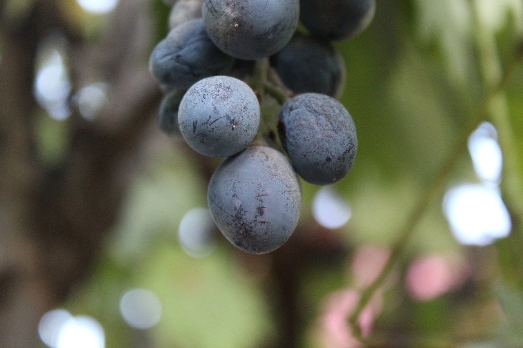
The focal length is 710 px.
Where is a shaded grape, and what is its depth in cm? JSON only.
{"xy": [318, 137], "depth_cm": 14.2}
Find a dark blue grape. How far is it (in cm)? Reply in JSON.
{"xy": [255, 199], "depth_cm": 13.6}
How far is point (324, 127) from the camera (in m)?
0.14
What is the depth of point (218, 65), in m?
0.16
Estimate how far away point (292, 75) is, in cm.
16.6
